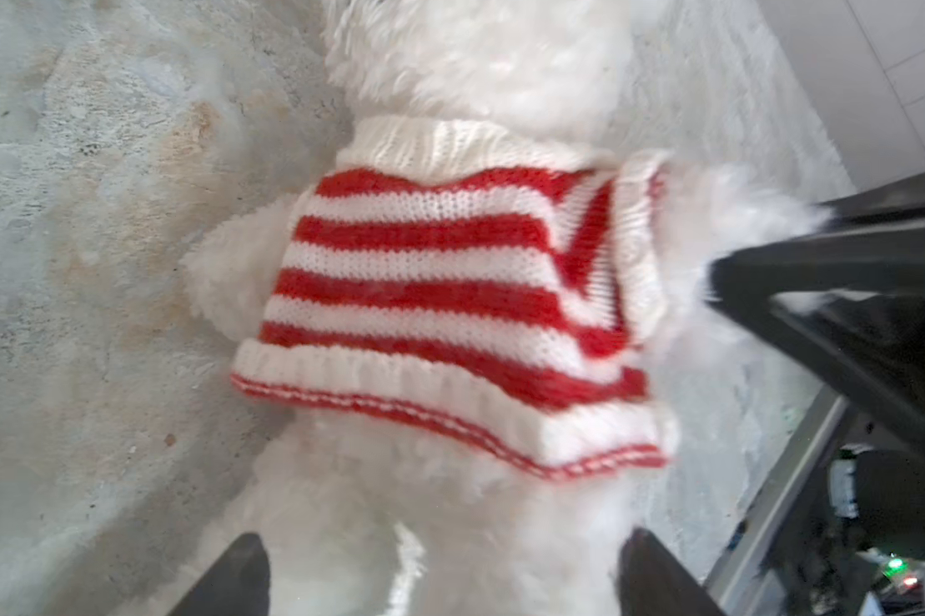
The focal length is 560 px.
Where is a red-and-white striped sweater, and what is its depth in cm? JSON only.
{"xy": [449, 271], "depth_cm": 14.9}
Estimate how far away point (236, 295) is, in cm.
21.1
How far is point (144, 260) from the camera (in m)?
0.22
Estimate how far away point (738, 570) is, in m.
0.33
